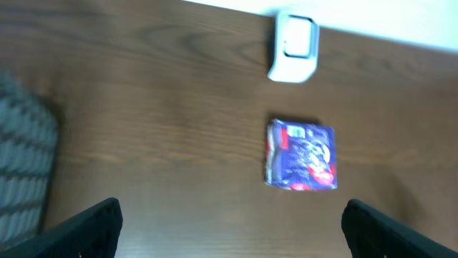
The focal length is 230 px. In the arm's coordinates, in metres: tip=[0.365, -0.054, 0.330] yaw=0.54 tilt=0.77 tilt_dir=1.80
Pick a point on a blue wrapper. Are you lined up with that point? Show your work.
Blue wrapper: at (301, 164)
Going straight down, the gripper lands at: (175, 196)
Offset right in the image ≈ 0.216 m
Offset up in the image ≈ 0.059 m
Image right, in the arm's axes = (cos(yaw), sin(yaw)) = (cos(0.54), sin(0.54)) = (0.858, 0.514)
Image up, in the arm's axes = (-sin(yaw), cos(yaw)) = (-0.514, 0.858)
Move = offset right · image right + offset up · image up = 0.216 · (0.858, 0.514) + 0.059 · (-0.514, 0.858) = (0.155, 0.162) m
Target = tip + move = (0.365, -0.054) + (0.155, 0.162) = (0.520, 0.108) m
Length of the move = √(0.155² + 0.162²) = 0.224 m
Lined up (within 0.02 m)? 0.224 ≥ 0.02, so no
